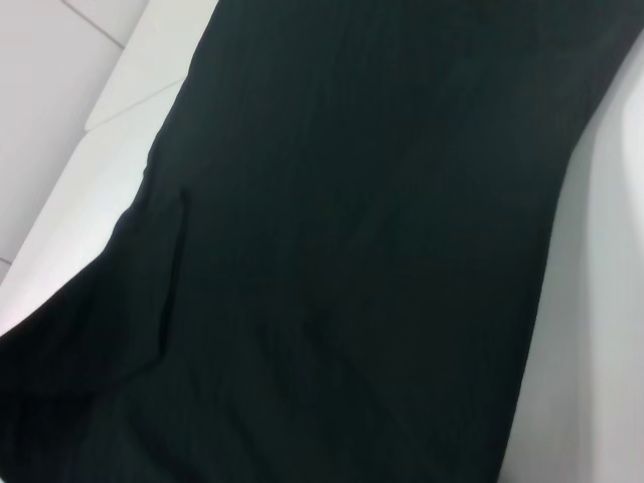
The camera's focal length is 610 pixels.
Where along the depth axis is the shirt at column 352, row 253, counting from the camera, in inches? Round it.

14

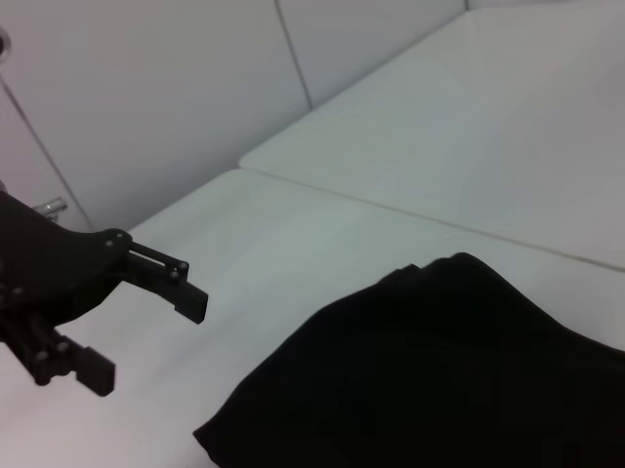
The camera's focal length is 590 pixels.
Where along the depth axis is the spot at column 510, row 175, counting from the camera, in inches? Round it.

24

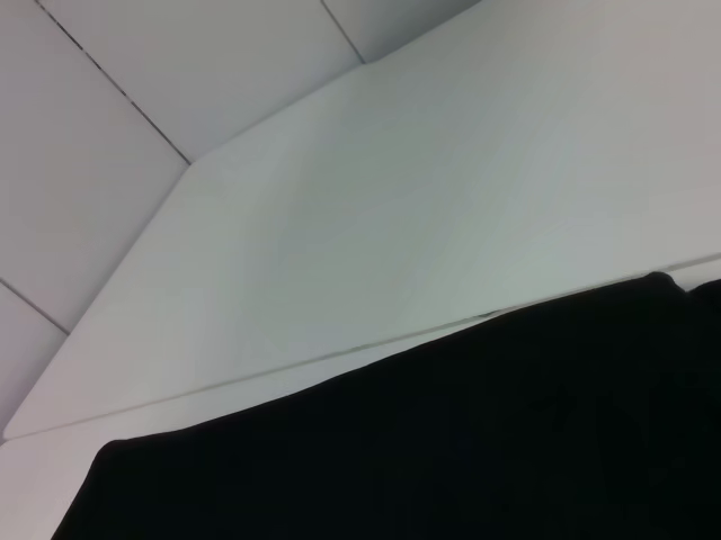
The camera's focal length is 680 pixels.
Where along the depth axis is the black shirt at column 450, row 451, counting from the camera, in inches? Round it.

15

